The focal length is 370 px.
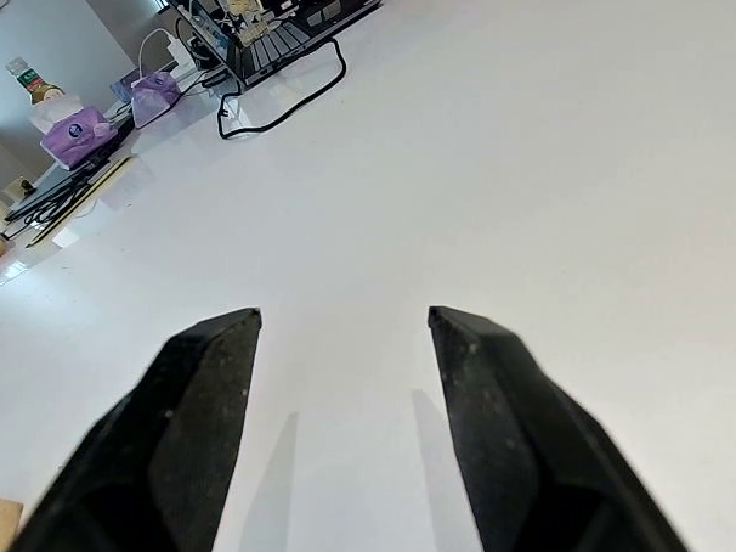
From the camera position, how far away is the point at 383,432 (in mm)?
117

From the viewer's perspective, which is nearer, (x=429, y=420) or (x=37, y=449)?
(x=429, y=420)

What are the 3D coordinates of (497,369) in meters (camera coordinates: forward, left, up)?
(0.065, -0.023, -0.016)

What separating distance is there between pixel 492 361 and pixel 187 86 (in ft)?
3.317

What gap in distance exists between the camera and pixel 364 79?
35.2 centimetres

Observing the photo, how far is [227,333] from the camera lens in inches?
3.10

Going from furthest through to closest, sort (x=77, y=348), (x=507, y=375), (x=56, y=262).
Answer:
(x=56, y=262) > (x=77, y=348) > (x=507, y=375)

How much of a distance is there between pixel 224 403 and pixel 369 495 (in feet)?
0.187

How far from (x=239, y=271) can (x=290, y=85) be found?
1.094ft

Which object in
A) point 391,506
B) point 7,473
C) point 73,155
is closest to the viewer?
point 391,506

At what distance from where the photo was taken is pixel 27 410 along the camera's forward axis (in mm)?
204

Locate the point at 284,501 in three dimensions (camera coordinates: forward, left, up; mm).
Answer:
(113, 26, -72)

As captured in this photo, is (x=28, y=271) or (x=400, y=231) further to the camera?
(x=28, y=271)

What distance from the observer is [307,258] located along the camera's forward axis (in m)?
0.198

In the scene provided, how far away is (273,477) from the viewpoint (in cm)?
12.0

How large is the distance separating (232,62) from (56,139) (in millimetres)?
366

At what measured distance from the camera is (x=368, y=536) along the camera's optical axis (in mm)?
97

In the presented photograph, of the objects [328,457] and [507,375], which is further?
[328,457]

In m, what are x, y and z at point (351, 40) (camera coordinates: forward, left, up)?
(0.480, 0.021, 0.293)

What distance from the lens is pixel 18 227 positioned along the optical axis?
1.995 feet

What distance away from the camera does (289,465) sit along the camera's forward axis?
0.121 m

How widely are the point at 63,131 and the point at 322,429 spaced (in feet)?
2.715

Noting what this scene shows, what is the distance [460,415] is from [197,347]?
2.27 inches
